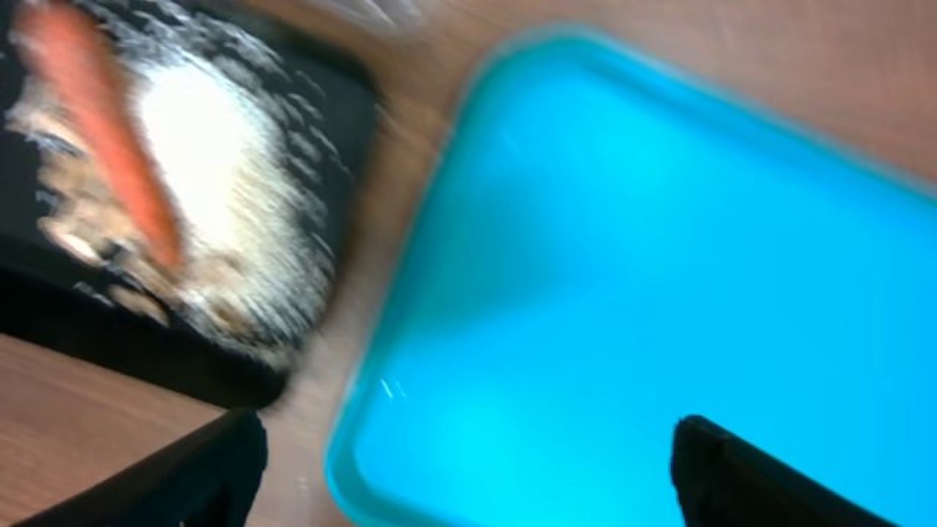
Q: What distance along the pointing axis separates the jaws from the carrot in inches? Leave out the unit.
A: 6.7
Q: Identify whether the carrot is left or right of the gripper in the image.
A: left
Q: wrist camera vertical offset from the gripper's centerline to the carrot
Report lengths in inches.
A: 2.5 up
